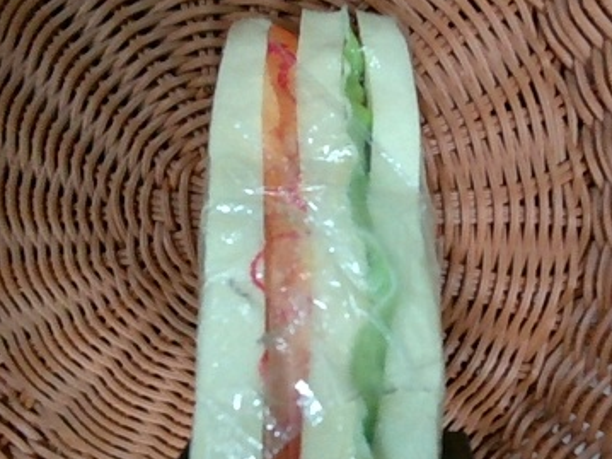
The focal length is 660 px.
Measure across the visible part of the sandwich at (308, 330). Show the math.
True size ≈ 4.8 cm
Opposite edges: (198, 330), (438, 330)
Apparent size = 438 − 198 = 240 px
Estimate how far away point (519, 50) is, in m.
0.198
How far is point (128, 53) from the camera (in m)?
0.206
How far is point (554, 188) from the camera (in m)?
0.203
